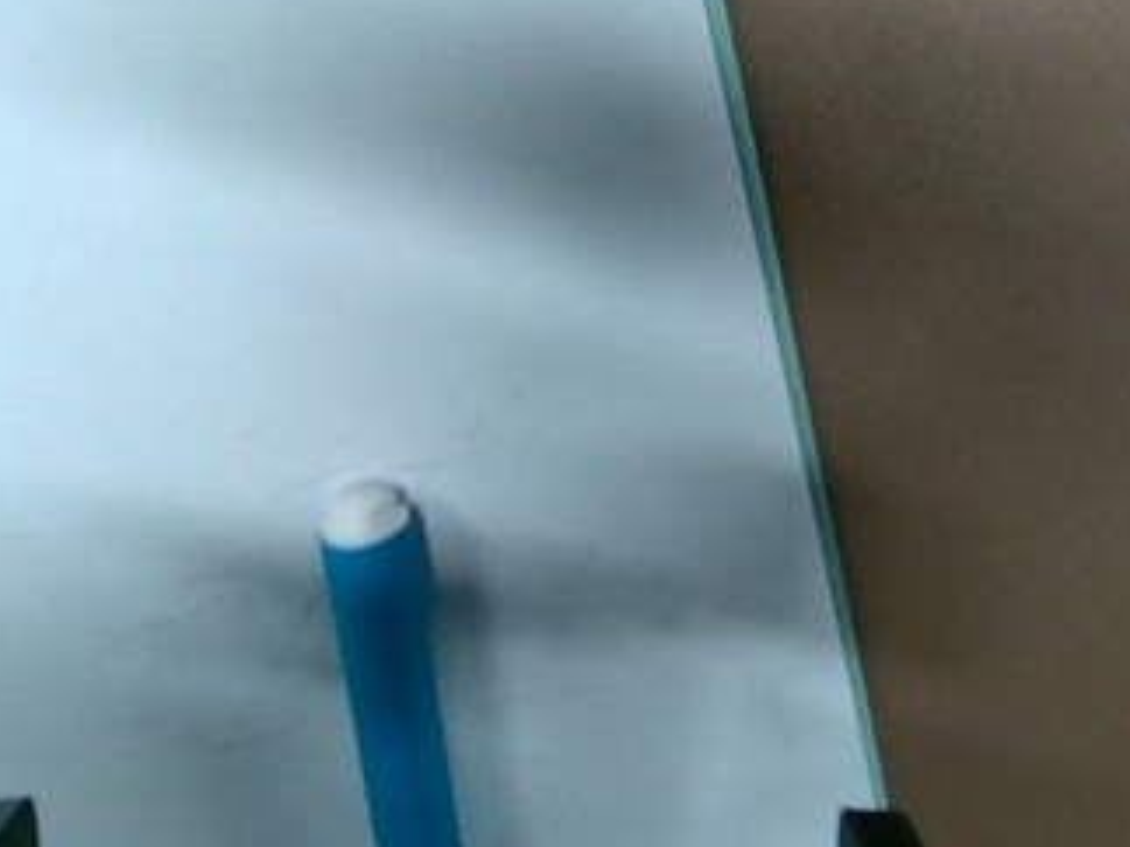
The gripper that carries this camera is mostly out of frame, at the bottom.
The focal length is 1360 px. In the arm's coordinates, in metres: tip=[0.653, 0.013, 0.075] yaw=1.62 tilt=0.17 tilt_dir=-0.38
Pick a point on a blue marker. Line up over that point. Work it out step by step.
Blue marker: pixel (372, 526)
Where the gripper would land: (504, 577)
Offset right in the picture ≈ -0.020 m
Offset up in the picture ≈ 0.013 m
Picture right, in the arm's axes = (cos(yaw), sin(yaw)) = (cos(1.62), sin(1.62)) = (-0.049, 0.999)
Picture up, in the arm's axes = (-sin(yaw), cos(yaw)) = (-0.999, -0.049)
Move = offset right × picture right + offset up × picture up = -0.020 × (-0.049, 0.999) + 0.013 × (-0.999, -0.049) = (-0.012, -0.021) m
Target = tip + move = (0.653, 0.013) + (-0.012, -0.021) = (0.641, -0.008) m
Distance to move = √((-0.012)² + (-0.021)²) = 0.024 m
Lined up to begin with (within 0.02 m)? 0.024 ≥ 0.02, so no
